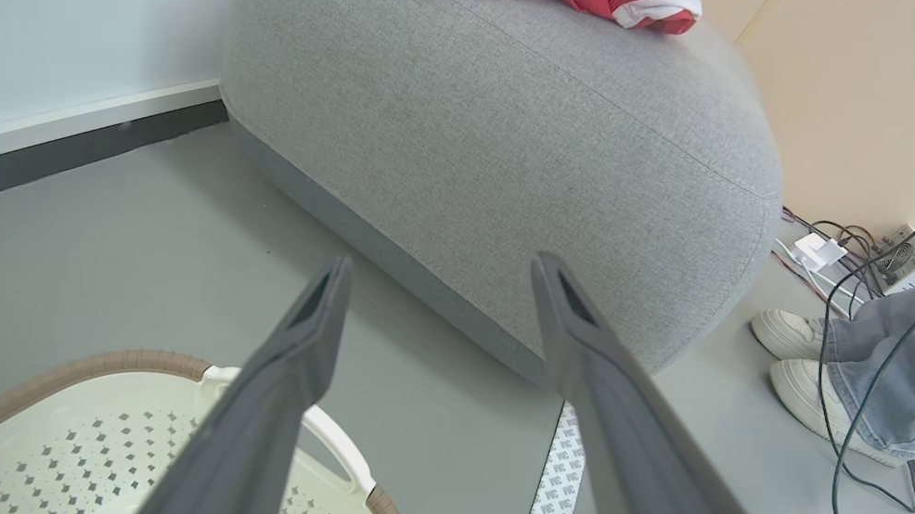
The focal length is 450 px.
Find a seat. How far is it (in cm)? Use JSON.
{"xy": [509, 134], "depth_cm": 36.5}
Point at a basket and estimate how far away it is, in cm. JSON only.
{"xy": [120, 361], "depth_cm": 23.9}
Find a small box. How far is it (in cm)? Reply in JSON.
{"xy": [899, 252], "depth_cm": 107.8}
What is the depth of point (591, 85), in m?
0.355
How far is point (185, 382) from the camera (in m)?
0.258
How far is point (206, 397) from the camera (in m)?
0.258
